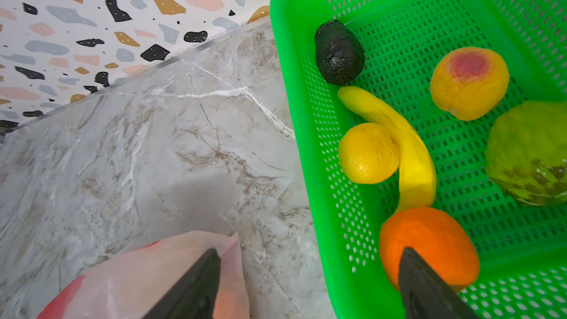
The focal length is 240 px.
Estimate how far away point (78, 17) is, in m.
0.398
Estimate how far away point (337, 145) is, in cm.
25.0
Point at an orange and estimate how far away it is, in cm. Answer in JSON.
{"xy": [430, 245], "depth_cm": 16.7}
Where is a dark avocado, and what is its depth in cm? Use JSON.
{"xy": [338, 54], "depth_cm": 26.5}
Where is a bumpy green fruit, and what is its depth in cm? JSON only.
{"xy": [557, 154], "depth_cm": 15.8}
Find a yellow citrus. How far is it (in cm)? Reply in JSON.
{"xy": [368, 154], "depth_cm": 21.2}
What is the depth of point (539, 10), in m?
0.219
